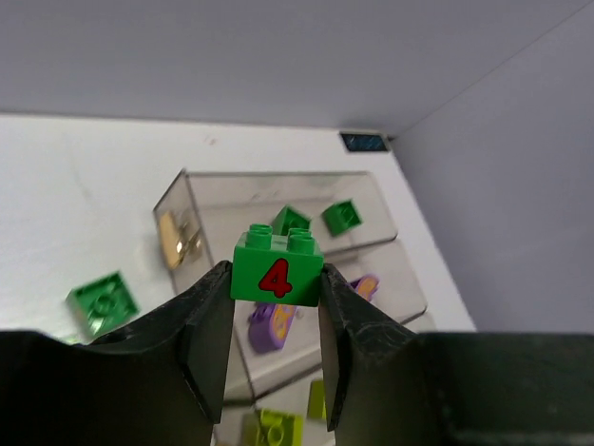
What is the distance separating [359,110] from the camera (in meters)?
0.492

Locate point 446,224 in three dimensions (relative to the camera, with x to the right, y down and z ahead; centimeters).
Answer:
(23.9, 0.3, 60.1)

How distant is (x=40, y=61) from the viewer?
23.6 centimetres

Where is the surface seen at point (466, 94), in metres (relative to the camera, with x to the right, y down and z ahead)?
(0.252, -0.191, 0.558)

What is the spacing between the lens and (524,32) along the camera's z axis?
1.502 feet

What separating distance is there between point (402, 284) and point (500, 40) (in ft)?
1.057

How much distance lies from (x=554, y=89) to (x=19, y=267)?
59.8 centimetres

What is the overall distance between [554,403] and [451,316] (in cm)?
53.0

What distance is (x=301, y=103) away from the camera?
41.6cm

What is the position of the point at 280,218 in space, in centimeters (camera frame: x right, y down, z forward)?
(-1.6, -0.4, 36.0)

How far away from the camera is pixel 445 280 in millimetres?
539

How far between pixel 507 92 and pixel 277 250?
0.525 metres

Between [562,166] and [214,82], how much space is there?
449 millimetres

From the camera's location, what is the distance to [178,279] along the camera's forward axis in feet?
0.913

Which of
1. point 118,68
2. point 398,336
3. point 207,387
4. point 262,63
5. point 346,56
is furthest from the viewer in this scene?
point 346,56

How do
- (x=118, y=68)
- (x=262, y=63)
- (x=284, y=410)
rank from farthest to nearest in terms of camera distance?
(x=262, y=63) > (x=284, y=410) > (x=118, y=68)

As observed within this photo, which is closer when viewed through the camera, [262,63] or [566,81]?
[262,63]

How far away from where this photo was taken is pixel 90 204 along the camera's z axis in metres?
0.274

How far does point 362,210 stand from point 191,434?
364 millimetres

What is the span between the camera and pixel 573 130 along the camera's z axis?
47.2 centimetres

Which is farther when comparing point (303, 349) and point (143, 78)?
point (303, 349)

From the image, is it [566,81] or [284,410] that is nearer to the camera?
[284,410]

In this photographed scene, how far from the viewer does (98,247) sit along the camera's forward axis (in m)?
0.265
